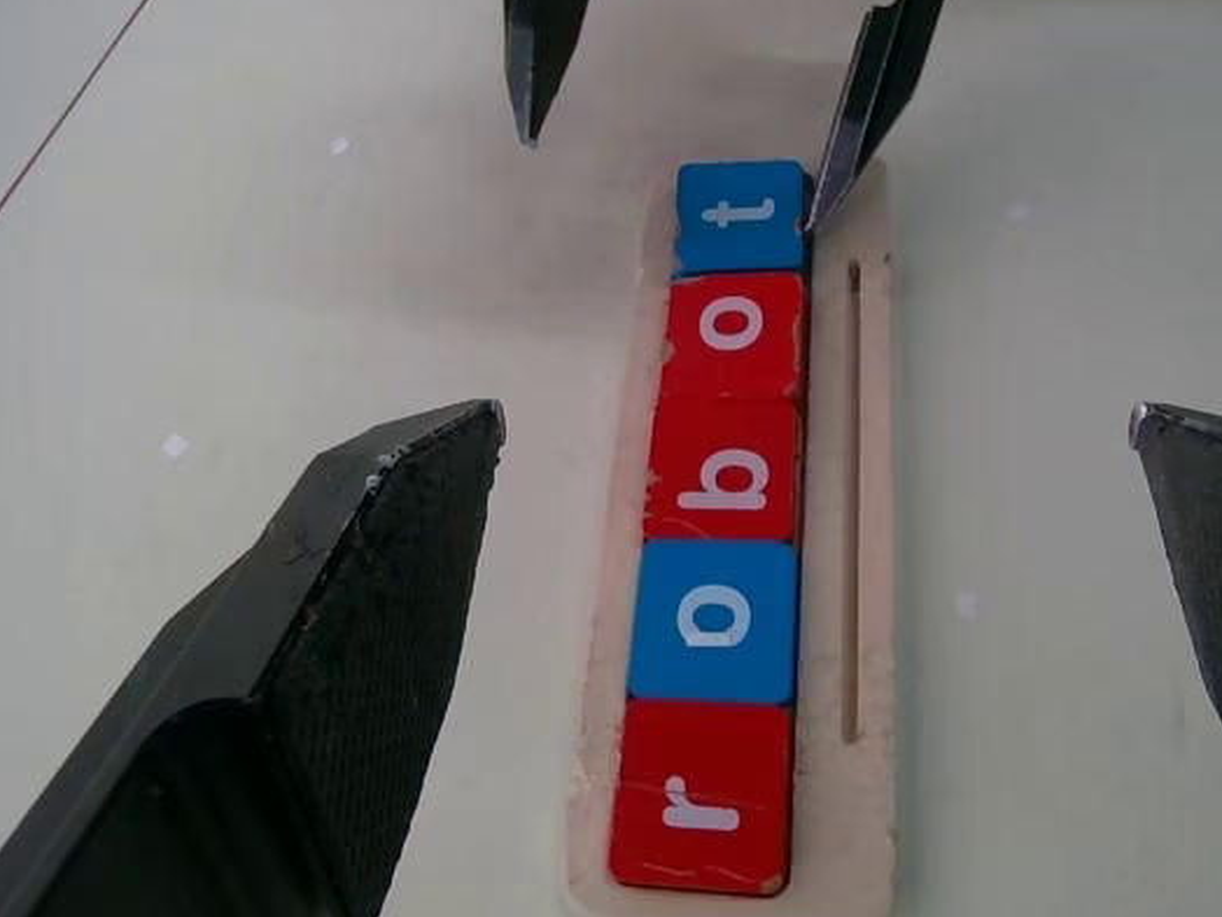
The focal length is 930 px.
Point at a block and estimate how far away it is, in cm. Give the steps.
Position in the image: (703, 799)
Edges: (616, 794), (789, 802)
Span in pixels = √((789 - 616)² + (802 - 794)²) = 173 px
Physical span ≈ 3.1 cm
Distance = focal length × physical span / span in pixels = 930 × 3.1 / 173 = 16.7 cm
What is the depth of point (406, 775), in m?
0.076
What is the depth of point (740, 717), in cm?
16.9
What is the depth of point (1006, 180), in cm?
22.8
